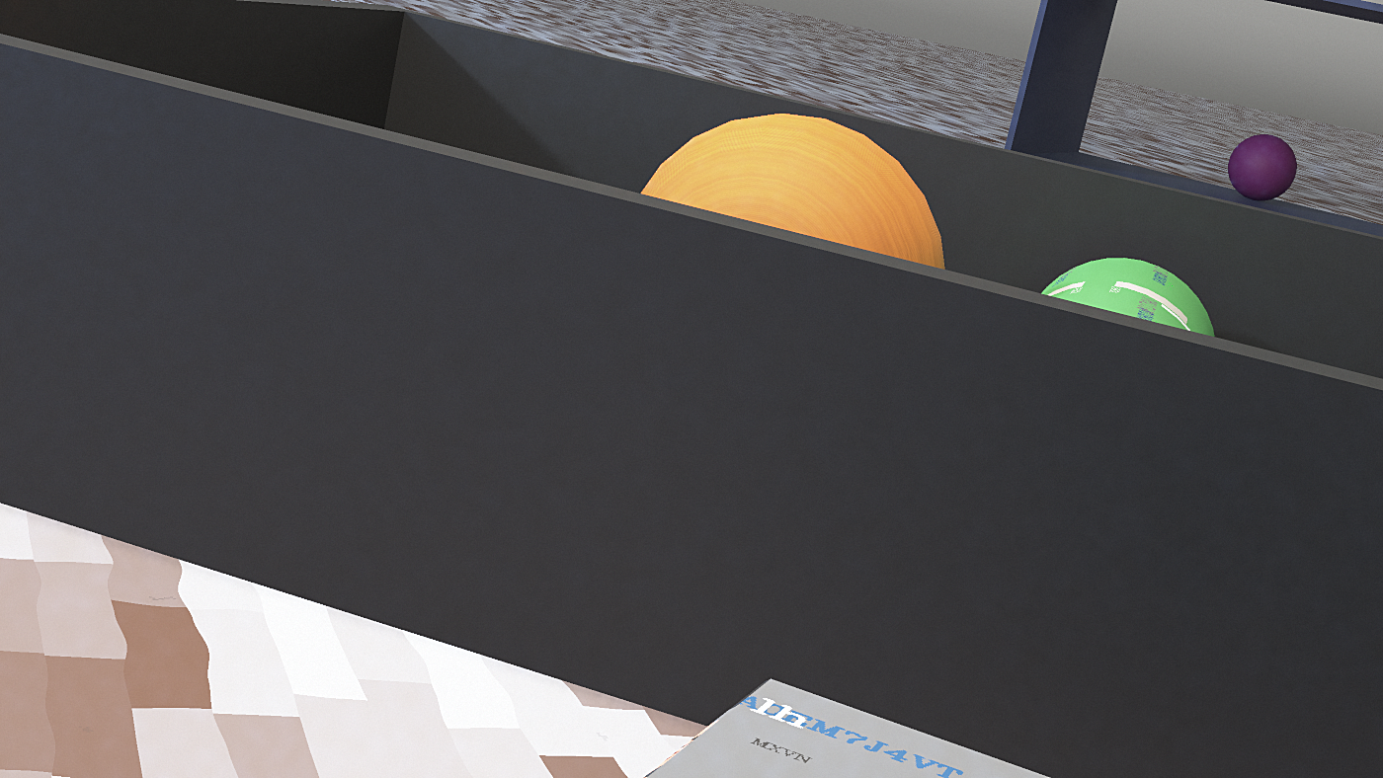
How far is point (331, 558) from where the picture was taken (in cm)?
30.2

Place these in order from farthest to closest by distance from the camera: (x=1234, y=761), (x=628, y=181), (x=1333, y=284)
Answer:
(x=628, y=181) > (x=1333, y=284) > (x=1234, y=761)

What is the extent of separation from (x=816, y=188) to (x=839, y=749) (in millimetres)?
242

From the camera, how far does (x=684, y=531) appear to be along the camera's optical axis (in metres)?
0.284

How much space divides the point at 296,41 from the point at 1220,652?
1.144 feet

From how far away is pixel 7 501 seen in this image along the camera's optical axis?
31.7 cm

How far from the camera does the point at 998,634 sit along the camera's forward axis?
0.898 feet

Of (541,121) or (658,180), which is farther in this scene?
(541,121)

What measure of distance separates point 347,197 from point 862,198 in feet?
0.518

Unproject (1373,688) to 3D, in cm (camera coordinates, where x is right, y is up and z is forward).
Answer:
(9.4, -4.1, 26.0)

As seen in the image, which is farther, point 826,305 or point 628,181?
point 628,181

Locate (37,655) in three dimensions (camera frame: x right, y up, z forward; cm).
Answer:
(-9.1, -3.7, 26.3)

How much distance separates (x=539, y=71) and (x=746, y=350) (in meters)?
0.323

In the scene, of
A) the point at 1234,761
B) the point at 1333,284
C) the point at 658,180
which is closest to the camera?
the point at 1234,761

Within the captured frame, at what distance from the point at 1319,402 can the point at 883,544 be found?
0.209 feet

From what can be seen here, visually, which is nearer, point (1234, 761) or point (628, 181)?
point (1234, 761)

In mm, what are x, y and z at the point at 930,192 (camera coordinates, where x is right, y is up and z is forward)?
(70, 58, 555)

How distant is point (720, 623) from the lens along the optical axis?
28.5 cm

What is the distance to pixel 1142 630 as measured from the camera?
0.879 ft

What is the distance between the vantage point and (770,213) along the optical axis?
0.415 metres

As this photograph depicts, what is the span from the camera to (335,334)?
0.295 meters

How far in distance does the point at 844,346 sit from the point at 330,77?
321mm

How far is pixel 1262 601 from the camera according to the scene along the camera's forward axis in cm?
26.3
